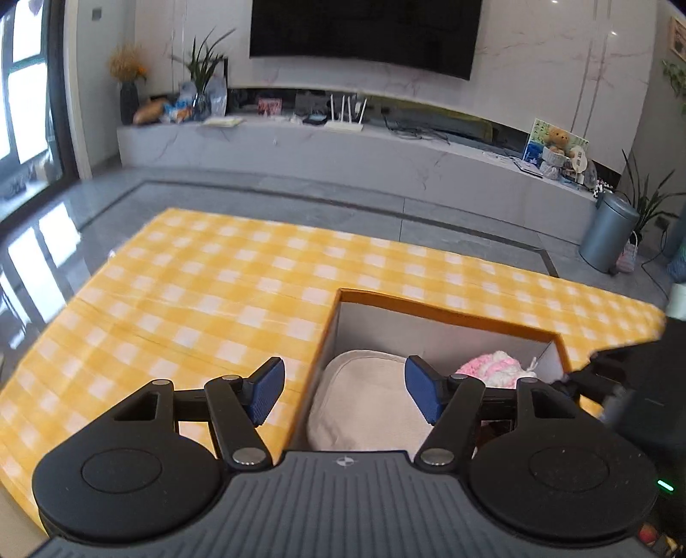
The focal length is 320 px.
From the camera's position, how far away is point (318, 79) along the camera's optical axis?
1.544 meters

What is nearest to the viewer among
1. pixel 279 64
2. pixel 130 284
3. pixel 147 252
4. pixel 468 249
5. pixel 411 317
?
pixel 411 317

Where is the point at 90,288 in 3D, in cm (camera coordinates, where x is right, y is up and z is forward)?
(-38.8, -0.1, 37.8)

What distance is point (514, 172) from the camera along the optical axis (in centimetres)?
140.8

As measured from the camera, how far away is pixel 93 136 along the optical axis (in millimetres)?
1621

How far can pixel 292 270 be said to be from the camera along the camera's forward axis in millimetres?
460

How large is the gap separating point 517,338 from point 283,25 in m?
1.833

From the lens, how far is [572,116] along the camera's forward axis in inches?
51.08

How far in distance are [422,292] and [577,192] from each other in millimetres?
1591

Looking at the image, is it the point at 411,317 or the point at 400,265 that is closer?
the point at 411,317

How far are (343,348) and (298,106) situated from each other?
178.2 centimetres

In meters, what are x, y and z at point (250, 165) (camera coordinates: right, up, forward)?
(-0.538, 0.711, 1.713)

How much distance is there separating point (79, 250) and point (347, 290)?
1.528 m

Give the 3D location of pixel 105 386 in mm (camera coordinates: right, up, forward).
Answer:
(-264, -109, 271)

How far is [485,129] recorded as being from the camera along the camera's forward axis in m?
1.547

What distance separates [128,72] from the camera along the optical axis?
1.425 metres

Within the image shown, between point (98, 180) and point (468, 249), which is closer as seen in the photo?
point (468, 249)

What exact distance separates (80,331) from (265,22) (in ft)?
5.836

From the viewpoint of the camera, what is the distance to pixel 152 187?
160.7 centimetres

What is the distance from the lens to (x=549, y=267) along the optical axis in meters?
1.312

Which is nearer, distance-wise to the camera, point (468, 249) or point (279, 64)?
point (468, 249)

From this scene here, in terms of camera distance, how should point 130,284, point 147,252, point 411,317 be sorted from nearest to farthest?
point 411,317 → point 130,284 → point 147,252

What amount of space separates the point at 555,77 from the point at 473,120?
1.977 ft
